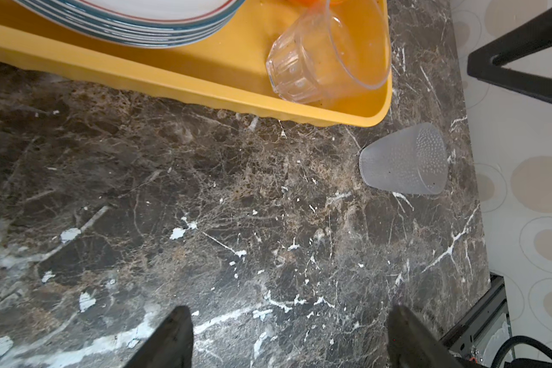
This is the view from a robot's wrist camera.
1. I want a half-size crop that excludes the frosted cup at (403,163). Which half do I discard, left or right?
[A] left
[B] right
B
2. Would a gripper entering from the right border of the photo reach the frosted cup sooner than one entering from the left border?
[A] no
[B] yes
B
